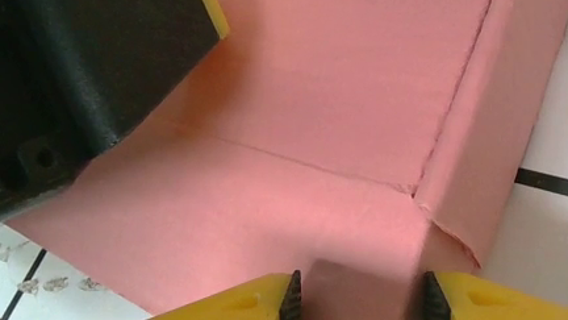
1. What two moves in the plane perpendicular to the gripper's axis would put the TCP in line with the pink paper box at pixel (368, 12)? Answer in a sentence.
Relative to where the gripper currently aims, the pink paper box at pixel (368, 12) lies 0.0 inches to the right and 1.6 inches up.
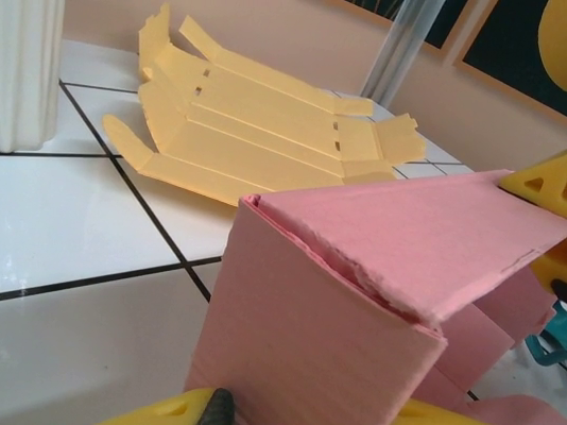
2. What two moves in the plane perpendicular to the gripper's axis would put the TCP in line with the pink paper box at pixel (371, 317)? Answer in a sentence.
Relative to where the gripper currently aims, the pink paper box at pixel (371, 317) lies 0.5 inches to the right and 1.4 inches up.
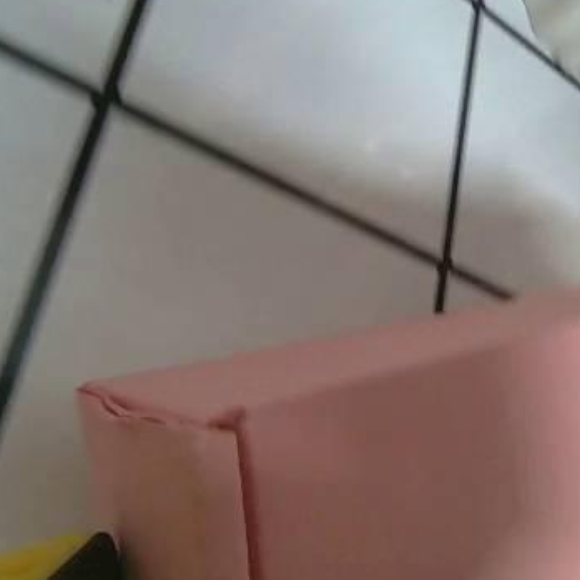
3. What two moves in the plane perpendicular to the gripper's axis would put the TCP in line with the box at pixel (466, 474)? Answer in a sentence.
Relative to where the gripper currently aims, the box at pixel (466, 474) lies 0.6 inches to the right and 0.2 inches up.
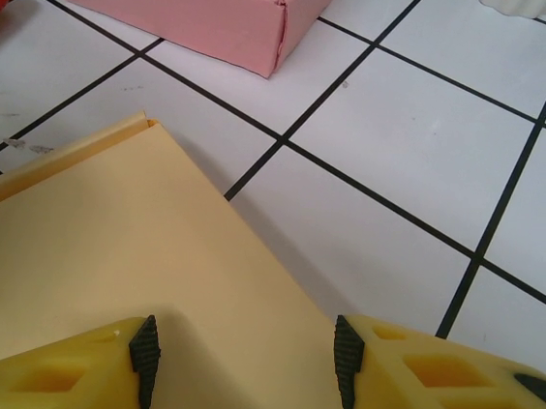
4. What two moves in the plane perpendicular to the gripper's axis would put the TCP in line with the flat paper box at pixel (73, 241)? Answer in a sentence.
Relative to where the gripper currently aims, the flat paper box at pixel (73, 241) lies 2.0 inches to the left and 0.4 inches up.
